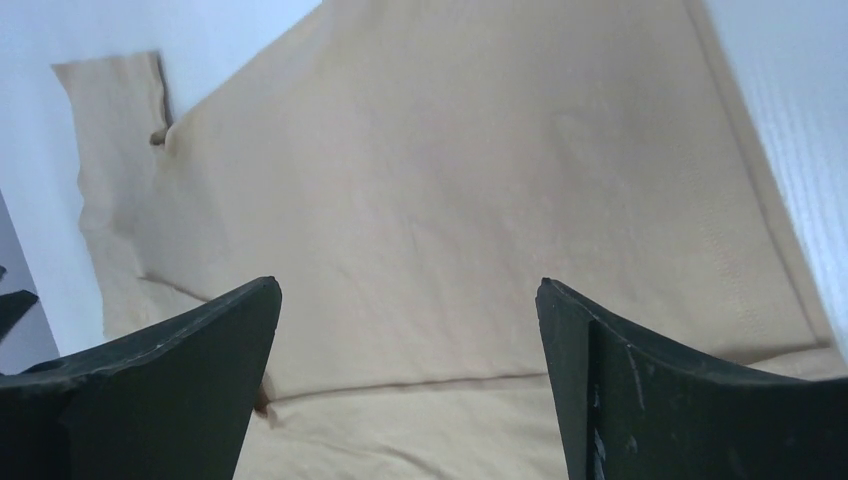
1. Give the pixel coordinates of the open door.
No open door in view, so I can't say.
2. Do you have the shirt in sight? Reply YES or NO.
YES
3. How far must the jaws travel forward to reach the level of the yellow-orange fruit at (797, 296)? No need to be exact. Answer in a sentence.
I don't see a yellow-orange fruit.
